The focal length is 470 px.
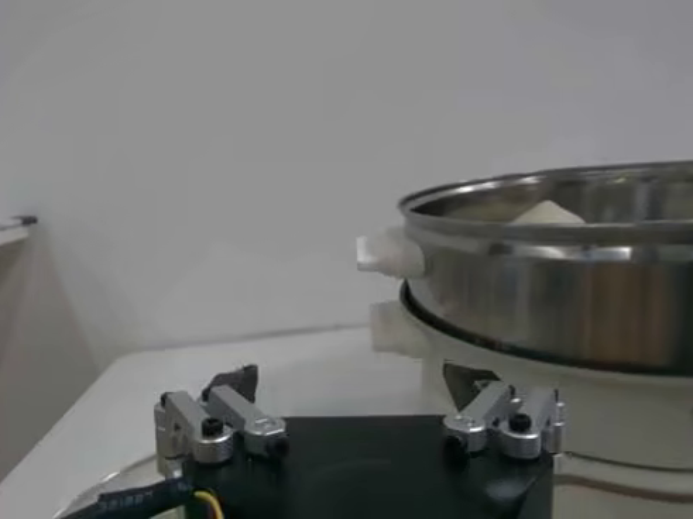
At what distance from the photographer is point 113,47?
584mm

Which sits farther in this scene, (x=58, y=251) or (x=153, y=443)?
(x=58, y=251)

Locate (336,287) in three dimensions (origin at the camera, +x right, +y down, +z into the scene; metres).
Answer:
(-0.015, 0.040, 0.681)

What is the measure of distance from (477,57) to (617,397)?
19.87 inches

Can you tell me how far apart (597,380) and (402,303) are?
0.458ft

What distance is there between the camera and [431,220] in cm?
27.9

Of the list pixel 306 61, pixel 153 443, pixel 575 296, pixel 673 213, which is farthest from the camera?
pixel 306 61

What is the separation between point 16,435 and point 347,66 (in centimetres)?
75.9

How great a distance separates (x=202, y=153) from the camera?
623 mm

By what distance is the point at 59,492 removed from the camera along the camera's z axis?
0.40 meters

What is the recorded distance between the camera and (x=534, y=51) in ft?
2.01

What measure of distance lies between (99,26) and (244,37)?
186 millimetres

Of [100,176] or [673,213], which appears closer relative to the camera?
[673,213]

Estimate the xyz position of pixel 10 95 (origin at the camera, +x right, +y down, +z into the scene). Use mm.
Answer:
(-445, -218, 592)

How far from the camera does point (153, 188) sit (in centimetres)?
63.1

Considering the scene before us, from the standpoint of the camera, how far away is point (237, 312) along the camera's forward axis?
0.68 meters

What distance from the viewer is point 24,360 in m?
0.68

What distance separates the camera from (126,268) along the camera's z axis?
2.154ft

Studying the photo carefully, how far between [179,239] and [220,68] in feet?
0.78

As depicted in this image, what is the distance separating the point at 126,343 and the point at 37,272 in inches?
6.37

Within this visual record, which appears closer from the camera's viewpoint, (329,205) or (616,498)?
(616,498)

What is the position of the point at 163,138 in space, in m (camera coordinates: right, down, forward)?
(-0.248, -0.163, 0.616)

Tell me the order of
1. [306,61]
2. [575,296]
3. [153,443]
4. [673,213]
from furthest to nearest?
[306,61] > [153,443] > [673,213] > [575,296]
